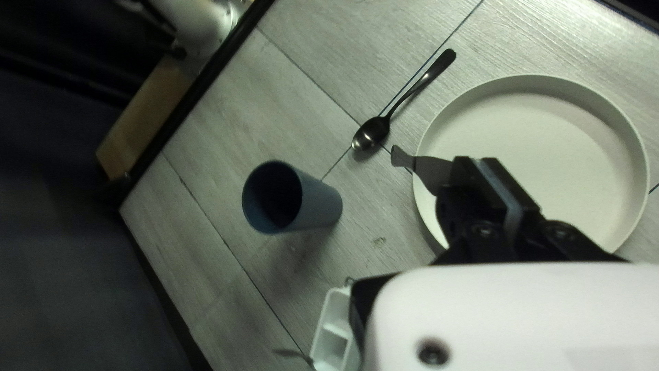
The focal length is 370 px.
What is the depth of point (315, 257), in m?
0.58
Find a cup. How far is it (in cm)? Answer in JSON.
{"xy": [291, 202], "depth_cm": 57.0}
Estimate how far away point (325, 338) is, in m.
0.45
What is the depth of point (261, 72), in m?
0.67
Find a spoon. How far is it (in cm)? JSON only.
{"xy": [371, 133], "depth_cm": 55.2}
